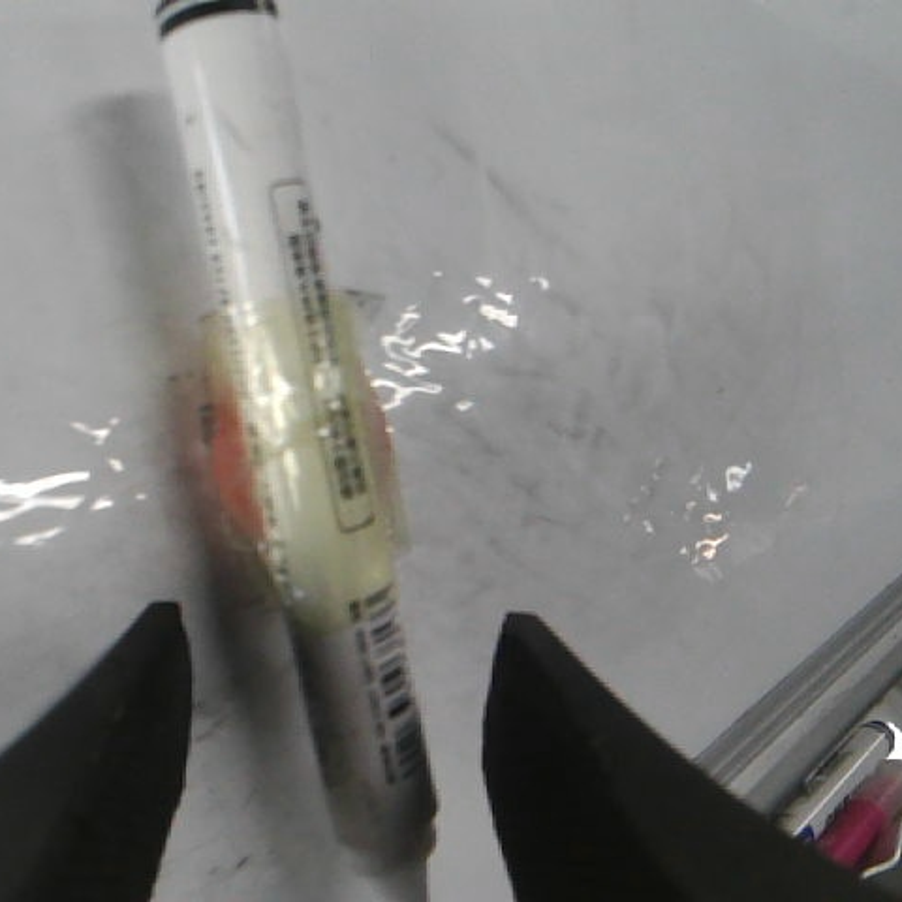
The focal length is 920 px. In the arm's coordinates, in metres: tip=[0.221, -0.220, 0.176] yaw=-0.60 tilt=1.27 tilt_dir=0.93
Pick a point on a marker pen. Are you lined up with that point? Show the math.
Marker pen: pixel (286, 433)
Spot straight below the gripper: (338, 676)
Error right in the picture ≈ -0.012 m
Error up in the picture ≈ 0.014 m
Picture right, in the arm's axes = (cos(yaw), sin(yaw)) = (cos(-0.60), sin(-0.60)) = (0.825, -0.565)
Picture up, in the arm's axes = (-sin(yaw), cos(yaw)) = (0.565, 0.825)
Move = error right * picture right + error up * picture up = -0.012 * (0.825, -0.565) + 0.014 * (0.565, 0.825) = (-0.002, 0.018) m
Goal = tip + move = (0.221, -0.220) + (-0.002, 0.018) = (0.219, -0.202) m
Length of the move = sqrt((-0.002)^2 + 0.018^2) = 0.018 m
Lined up (within 0.02 m)? 0.018 < 0.02, so yes
